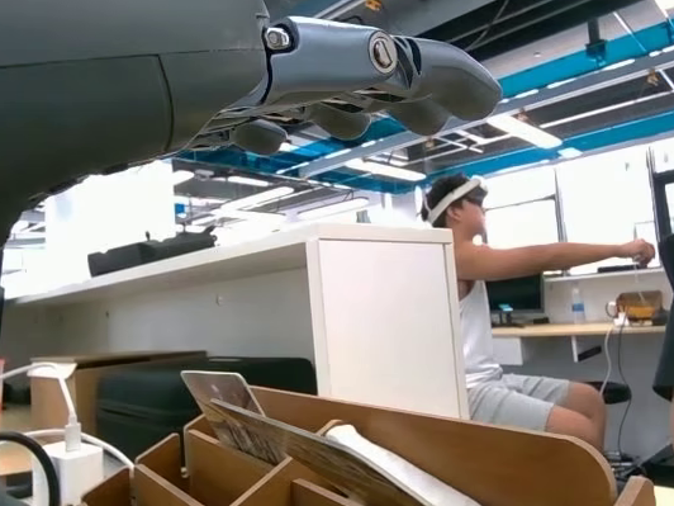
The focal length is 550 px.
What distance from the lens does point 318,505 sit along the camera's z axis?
158 millimetres

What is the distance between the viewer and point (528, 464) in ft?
0.438

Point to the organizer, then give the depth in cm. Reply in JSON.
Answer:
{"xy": [513, 467], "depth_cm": 13.7}

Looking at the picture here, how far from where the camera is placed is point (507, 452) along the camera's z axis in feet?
0.454

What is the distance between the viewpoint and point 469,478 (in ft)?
0.486

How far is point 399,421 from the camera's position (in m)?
0.168
